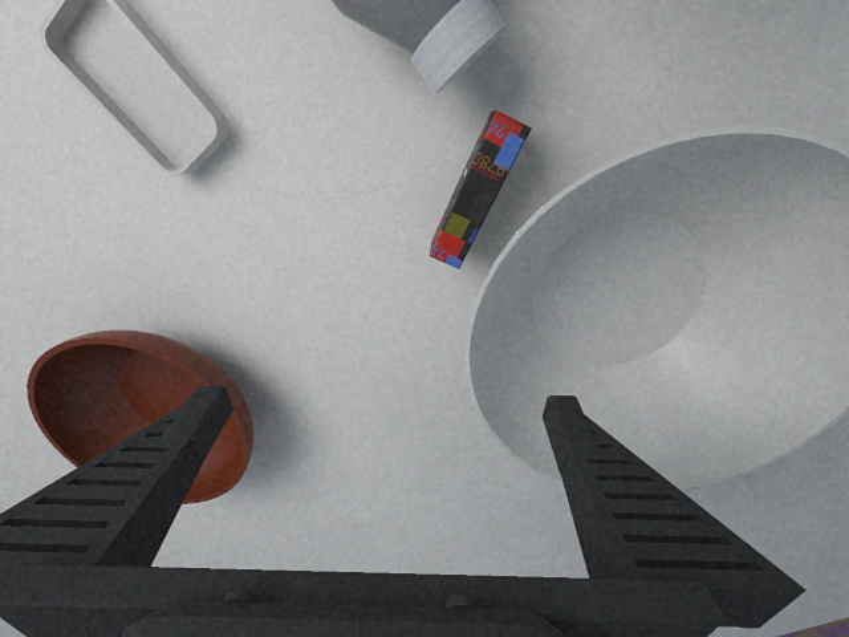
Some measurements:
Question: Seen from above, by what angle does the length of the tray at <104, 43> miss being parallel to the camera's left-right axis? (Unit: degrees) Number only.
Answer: 53

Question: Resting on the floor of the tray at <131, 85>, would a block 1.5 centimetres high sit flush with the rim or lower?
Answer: no

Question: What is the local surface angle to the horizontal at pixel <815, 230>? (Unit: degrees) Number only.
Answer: 59

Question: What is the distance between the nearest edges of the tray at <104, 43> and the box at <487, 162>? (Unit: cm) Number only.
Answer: 10.0

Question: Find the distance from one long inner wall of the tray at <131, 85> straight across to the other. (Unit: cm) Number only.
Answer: 3.2

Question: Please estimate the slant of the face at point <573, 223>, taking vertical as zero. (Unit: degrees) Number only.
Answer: 40

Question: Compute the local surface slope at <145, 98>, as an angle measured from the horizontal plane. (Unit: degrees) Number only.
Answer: 0

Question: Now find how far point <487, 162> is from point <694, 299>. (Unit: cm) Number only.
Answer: 12.7

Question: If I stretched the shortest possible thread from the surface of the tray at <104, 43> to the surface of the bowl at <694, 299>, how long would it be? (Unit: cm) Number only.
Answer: 12.7

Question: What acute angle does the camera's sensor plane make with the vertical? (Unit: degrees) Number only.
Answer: 62

